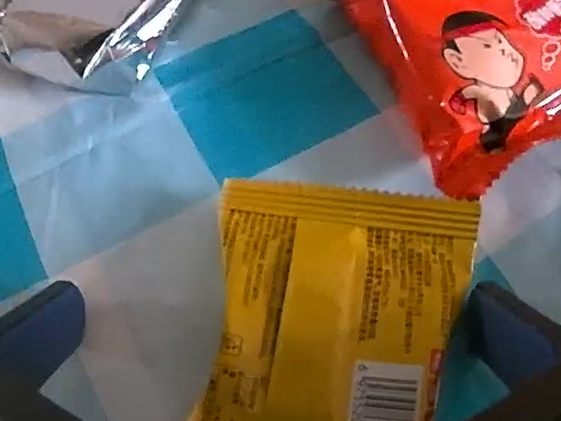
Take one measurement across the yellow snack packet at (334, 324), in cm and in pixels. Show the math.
Real span ≈ 5.2 cm
Edges: (226, 309), (446, 341)
Span in the image = √((446 − 226)² + (341 − 309)²) = 222 px
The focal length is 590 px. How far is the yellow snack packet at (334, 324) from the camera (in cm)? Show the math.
Depth = focal length × real span ÷ span in the image = 590 × 5.2 ÷ 222 = 13.8 cm
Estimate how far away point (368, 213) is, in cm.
14.4
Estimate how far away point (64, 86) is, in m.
0.191
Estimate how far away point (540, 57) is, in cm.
16.6
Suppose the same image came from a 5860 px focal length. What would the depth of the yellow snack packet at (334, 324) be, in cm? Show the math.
Depth = focal length × real span ÷ span in the image = 5860 × 5.2 ÷ 222 = 137.3 cm
